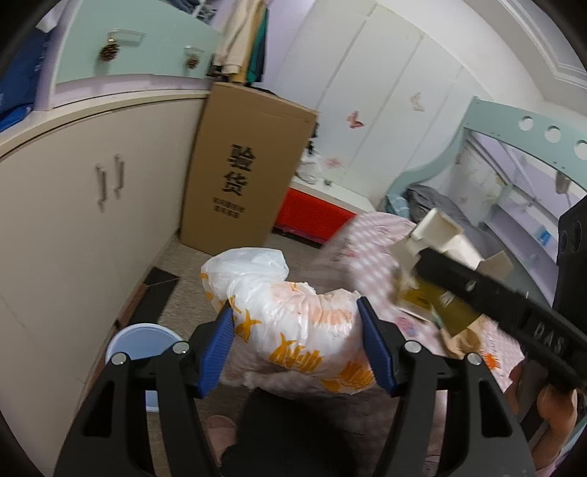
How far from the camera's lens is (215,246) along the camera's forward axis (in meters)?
1.117

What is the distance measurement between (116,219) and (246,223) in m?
0.616

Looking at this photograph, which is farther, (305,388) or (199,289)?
(199,289)

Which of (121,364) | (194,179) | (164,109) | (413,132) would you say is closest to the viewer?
(121,364)

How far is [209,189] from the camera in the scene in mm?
935

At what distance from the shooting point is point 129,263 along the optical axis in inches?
25.41

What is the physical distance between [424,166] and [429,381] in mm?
1866

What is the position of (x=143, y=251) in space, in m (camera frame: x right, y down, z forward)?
(-0.594, 0.023, 0.739)

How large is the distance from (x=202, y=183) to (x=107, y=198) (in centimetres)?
52.7

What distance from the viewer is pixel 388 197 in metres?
1.619

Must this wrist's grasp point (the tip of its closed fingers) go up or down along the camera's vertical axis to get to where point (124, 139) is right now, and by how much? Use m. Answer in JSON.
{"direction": "up", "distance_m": 0.297}

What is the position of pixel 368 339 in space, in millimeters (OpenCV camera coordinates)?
(33, 43, 93)

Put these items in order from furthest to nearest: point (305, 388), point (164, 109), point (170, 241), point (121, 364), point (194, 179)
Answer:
point (170, 241), point (194, 179), point (164, 109), point (305, 388), point (121, 364)

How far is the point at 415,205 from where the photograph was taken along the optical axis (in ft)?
4.602

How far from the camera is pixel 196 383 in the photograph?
0.188ft

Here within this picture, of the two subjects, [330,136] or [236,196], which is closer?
[236,196]

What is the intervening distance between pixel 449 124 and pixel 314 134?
1094mm

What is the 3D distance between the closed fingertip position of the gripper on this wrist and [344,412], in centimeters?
25.9

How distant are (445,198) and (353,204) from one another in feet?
2.614

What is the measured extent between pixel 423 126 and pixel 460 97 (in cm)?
46.7

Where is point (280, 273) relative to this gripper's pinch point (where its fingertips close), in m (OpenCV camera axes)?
(-0.009, -0.018, 0.005)

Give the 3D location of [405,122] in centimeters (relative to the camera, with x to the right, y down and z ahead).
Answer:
(79.8, -88.9, 131.7)

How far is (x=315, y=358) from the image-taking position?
0.315ft

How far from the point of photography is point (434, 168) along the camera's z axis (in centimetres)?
147.6

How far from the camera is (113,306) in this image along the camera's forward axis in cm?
57.0

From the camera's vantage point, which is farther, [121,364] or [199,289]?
[199,289]

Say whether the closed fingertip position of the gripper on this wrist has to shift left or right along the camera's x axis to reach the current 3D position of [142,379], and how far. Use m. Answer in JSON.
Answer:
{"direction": "left", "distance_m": 0.054}
